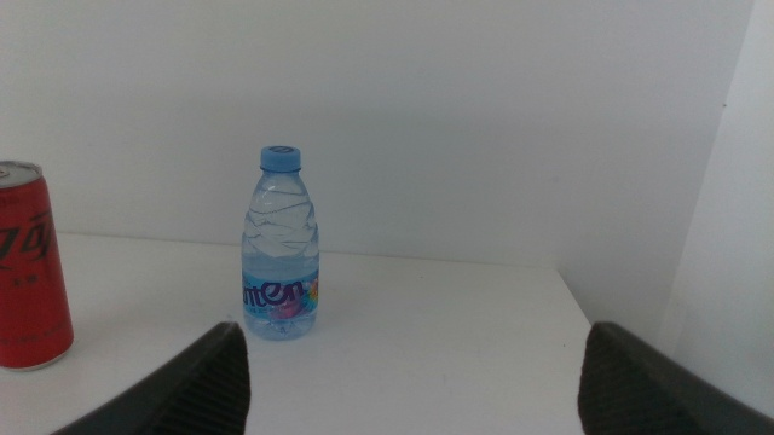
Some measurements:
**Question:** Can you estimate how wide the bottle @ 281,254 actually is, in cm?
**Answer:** 6.1

